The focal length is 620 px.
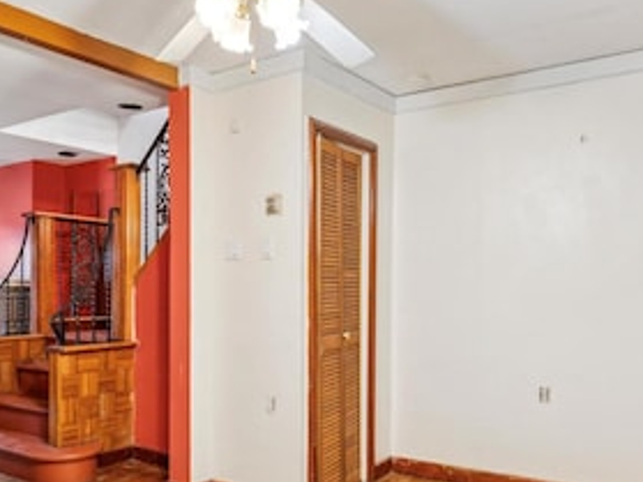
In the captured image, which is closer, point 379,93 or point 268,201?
point 268,201

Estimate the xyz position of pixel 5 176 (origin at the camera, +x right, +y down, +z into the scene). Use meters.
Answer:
(-3.68, -0.74, 6.92)

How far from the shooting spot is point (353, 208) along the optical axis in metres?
4.19

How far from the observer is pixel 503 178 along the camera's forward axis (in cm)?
425

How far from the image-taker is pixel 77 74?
3854 millimetres

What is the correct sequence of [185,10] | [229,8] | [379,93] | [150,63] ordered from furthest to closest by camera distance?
[379,93], [150,63], [185,10], [229,8]

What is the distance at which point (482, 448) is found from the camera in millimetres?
4179

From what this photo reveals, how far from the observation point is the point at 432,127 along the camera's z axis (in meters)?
4.53

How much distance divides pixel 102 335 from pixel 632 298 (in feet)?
13.4

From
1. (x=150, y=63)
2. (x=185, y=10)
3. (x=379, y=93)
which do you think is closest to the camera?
(x=185, y=10)

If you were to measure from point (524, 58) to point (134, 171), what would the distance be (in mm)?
2912

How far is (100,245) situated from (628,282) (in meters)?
4.65

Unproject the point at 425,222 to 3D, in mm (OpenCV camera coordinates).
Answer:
(716, -121, 4520)

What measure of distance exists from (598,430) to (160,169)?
3.58 meters

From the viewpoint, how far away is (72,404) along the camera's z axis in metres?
4.21

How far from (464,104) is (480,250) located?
1005 millimetres

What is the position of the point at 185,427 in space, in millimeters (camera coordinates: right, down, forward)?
(-876, 1189, 3811)

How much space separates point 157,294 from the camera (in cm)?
450

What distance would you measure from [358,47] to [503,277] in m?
2.05

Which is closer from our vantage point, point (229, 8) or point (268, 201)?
point (229, 8)

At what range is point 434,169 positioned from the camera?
177 inches

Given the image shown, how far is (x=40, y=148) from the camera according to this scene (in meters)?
6.10

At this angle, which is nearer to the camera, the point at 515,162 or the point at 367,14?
the point at 367,14
